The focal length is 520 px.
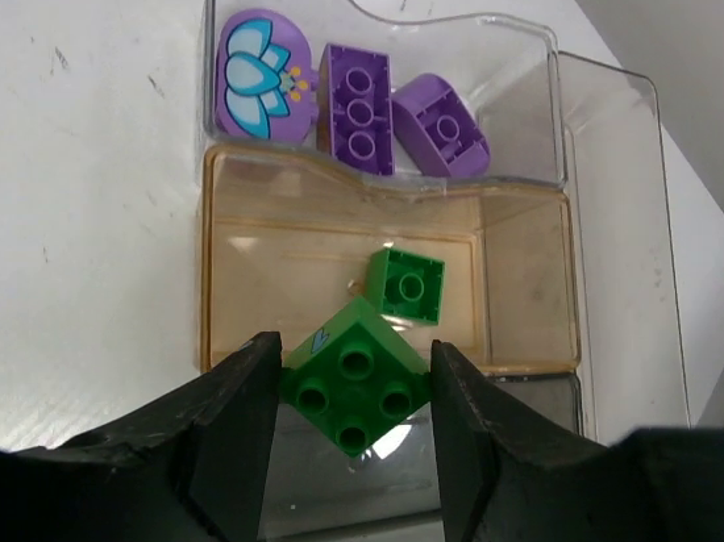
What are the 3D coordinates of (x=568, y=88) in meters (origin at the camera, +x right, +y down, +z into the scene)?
(0.112, -0.099, 0.281)

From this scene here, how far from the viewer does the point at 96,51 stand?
0.23 meters

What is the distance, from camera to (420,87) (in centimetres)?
26.2

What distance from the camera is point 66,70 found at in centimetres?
22.0

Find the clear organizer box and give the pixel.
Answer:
(560, 209)

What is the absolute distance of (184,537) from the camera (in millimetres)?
74

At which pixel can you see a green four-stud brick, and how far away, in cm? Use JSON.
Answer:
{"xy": [356, 394], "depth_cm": 13.5}

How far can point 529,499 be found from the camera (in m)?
0.05

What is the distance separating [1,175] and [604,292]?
1.000 feet

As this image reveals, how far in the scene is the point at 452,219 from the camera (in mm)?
265

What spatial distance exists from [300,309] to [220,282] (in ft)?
0.13

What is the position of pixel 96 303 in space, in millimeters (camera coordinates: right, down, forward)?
(-107, 13, 210)

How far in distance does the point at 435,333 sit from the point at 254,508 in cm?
16.8

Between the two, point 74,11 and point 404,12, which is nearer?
point 74,11

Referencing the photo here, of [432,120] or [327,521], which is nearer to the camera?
[327,521]

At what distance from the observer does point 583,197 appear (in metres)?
0.32

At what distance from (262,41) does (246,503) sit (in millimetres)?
183

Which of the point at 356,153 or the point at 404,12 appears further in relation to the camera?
the point at 404,12

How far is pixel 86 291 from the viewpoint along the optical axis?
209 mm
